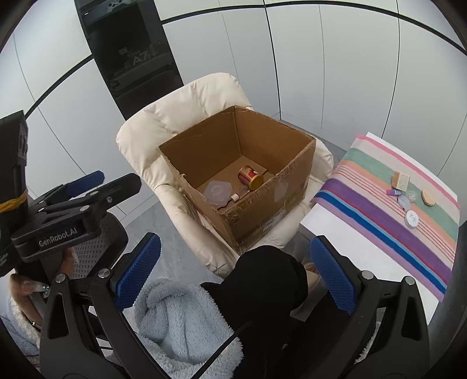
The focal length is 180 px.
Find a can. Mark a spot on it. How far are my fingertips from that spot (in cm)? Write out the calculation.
Where the fingertips would meet: at (235, 233), depth ≈ 12.9 cm
Can: at (248, 177), depth ≈ 53.8 cm
Ahead = object depth − fingertip depth = 53.8 − 12.9 = 40.9 cm
Right of the fingertips ≈ 4.3 cm
Down from the fingertips ≈ -5.8 cm
Total distance = √(ahead² + right² + down²) = √(40.9² + 4.3² + (-5.8)²) = 41.5 cm
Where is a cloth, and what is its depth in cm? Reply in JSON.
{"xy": [354, 192], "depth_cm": 44.1}
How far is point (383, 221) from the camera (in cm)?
36.1
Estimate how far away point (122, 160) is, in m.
0.885
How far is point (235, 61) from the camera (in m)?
0.957
